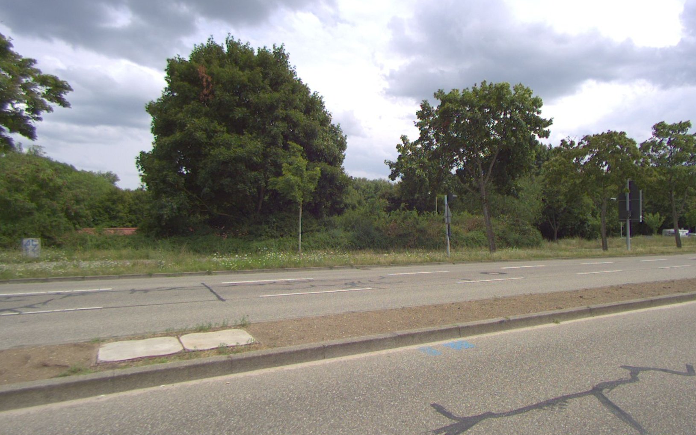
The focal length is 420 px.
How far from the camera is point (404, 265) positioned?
701 inches

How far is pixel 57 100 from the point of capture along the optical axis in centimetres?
1521

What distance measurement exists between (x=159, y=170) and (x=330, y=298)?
1767 cm

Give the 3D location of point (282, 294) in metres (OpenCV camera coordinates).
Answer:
(-1.46, 1.65, 9.43)

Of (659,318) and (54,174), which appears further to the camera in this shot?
(54,174)

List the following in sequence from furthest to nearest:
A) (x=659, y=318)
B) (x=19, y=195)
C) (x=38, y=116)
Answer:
(x=19, y=195)
(x=38, y=116)
(x=659, y=318)

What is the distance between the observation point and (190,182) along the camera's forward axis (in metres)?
26.8

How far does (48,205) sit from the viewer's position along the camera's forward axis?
21579 millimetres

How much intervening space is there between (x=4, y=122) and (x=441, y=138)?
2177cm

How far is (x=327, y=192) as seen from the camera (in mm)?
27698

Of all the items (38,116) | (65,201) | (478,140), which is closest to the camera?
(38,116)

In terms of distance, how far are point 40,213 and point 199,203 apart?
965 cm

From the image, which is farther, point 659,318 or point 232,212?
point 232,212

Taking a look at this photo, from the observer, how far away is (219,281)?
12.0 meters

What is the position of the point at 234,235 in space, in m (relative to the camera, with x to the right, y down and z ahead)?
(-6.48, 0.99, 24.22)

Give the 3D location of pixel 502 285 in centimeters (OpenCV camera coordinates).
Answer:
(396, 167, 1068)

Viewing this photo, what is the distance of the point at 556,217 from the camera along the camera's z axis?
60918 millimetres

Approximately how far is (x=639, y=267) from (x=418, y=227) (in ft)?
54.8

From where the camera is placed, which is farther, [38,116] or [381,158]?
[381,158]

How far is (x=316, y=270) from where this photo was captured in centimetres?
1596

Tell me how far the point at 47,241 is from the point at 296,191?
13502mm

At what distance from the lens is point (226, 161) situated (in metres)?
21.7

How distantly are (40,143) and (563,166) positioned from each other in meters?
49.9
